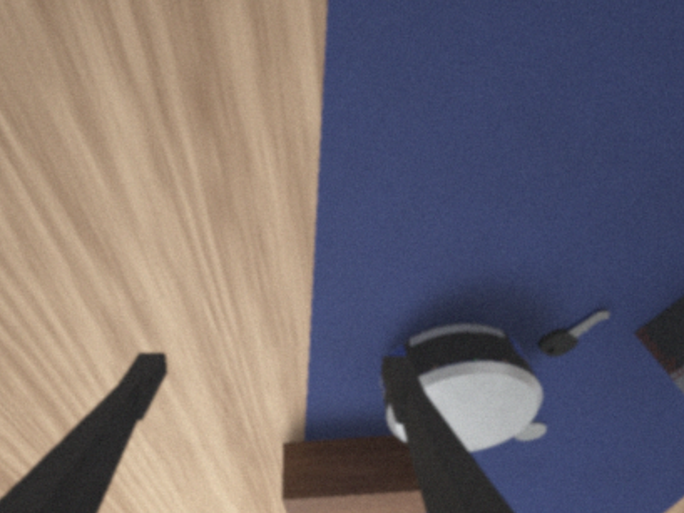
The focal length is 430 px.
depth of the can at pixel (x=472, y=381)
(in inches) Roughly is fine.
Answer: 9 in
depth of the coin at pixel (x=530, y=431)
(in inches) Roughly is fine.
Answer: 13 in
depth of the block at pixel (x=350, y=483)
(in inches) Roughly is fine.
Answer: 11 in
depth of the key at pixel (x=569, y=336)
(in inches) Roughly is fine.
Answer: 10 in
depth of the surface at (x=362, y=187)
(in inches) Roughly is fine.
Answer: 8 in
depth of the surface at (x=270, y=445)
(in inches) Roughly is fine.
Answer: 13 in
